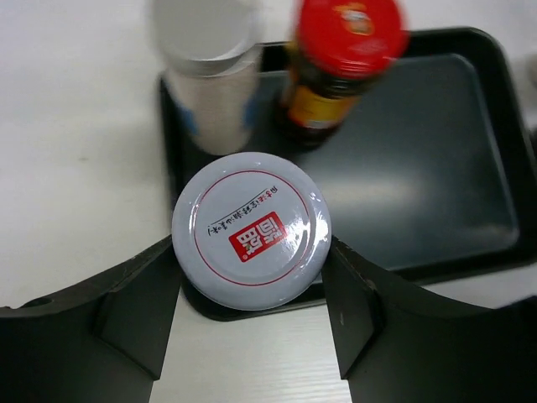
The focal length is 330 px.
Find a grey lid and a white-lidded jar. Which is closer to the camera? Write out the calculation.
Grey lid: pixel (202, 35), depth ≈ 16.2 cm
White-lidded jar: pixel (252, 230), depth ≈ 12.6 cm
Depths: 12.6 < 16.2
Answer: white-lidded jar
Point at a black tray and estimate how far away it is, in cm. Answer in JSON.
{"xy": [424, 176], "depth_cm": 31.9}
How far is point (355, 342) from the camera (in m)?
0.095
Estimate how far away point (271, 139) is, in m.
0.313
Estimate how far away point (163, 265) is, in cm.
11.8
